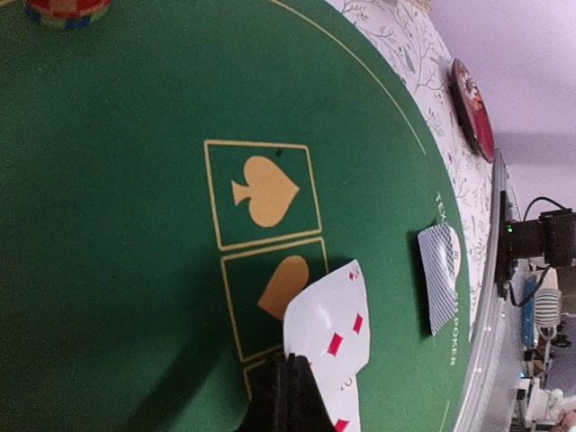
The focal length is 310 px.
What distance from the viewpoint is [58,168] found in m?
0.078

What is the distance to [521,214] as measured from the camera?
60.6 cm

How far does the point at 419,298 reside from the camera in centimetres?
20.4

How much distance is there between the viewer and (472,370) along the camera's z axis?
0.940ft

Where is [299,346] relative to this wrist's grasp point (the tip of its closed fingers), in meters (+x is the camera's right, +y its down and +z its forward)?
(0.005, 0.001, 0.018)

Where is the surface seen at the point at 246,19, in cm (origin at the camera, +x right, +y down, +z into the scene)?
(-2.0, -9.9, 13.6)

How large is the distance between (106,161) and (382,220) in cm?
15.2

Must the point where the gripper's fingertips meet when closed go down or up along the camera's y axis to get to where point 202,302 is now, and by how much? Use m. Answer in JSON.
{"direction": "up", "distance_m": 0.019}

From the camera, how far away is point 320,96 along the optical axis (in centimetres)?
16.3

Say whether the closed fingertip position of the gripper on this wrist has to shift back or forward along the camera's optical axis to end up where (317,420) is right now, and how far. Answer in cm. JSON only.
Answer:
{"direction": "back", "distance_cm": 3.6}

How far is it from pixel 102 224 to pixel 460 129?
397 mm

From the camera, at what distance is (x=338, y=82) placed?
176 mm

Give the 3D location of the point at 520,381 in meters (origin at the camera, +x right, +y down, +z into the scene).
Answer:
(0.633, 0.455, 0.569)

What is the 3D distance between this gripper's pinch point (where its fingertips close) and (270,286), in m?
0.037

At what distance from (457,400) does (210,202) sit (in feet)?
1.041

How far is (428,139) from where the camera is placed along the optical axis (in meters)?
0.252

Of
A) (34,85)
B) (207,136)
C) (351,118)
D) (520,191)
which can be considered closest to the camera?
(34,85)

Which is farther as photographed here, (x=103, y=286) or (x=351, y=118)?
(x=351, y=118)

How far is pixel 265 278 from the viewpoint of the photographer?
0.402 ft

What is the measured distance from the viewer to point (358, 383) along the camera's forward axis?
149 millimetres

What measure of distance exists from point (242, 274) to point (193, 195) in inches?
1.40

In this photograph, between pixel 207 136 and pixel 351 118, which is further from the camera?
pixel 351 118

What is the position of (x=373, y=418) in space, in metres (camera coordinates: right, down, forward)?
(0.055, 0.128, 0.155)

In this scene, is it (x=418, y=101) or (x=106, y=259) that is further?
(x=418, y=101)

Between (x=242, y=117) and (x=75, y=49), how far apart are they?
0.075 meters

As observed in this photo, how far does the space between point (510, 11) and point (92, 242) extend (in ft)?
1.992

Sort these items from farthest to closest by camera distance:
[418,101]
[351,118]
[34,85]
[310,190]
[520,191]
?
1. [520,191]
2. [418,101]
3. [351,118]
4. [310,190]
5. [34,85]
